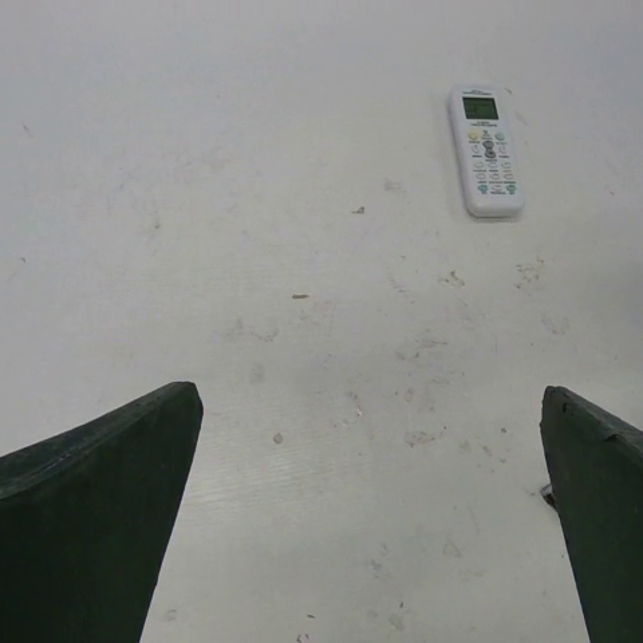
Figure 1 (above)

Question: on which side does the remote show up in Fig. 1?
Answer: Right

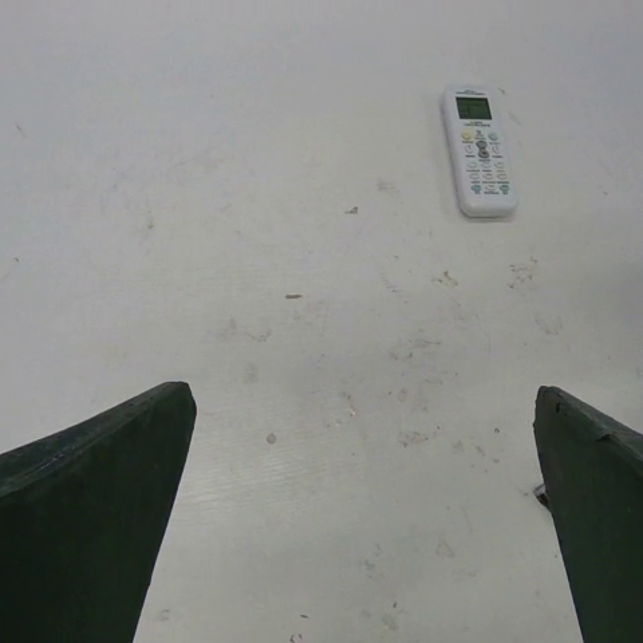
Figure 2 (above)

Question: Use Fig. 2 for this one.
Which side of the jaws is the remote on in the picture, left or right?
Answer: Right

